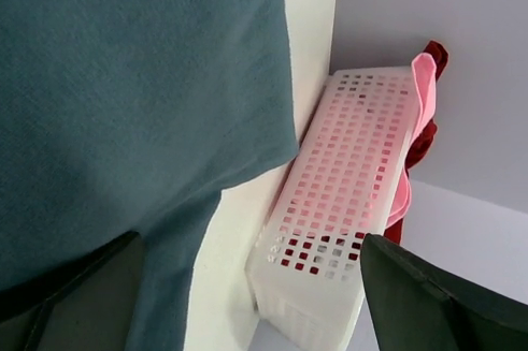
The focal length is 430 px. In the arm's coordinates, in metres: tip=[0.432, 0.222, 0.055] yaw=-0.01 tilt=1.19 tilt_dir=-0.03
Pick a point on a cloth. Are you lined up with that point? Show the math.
Cloth: pixel (82, 64)
Going straight down, the gripper lands at: (168, 212)
Gap right in the picture ≈ -0.017 m
Gap up in the picture ≈ 0.077 m
Picture right, in the arm's axes = (cos(yaw), sin(yaw)) = (cos(-0.01), sin(-0.01)) = (1.000, -0.010)
Picture up, in the arm's axes = (-sin(yaw), cos(yaw)) = (0.010, 1.000)
Move = gap right × picture right + gap up × picture up = -0.017 × (1.000, -0.010) + 0.077 × (0.010, 1.000) = (-0.016, 0.077) m
New position = tip + move = (0.432, 0.222) + (-0.016, 0.077) = (0.416, 0.299) m
Distance to move = √((-0.016)² + 0.077²) = 0.079 m
Lined up (within 0.02 m)? 0.079 ≥ 0.02, so no
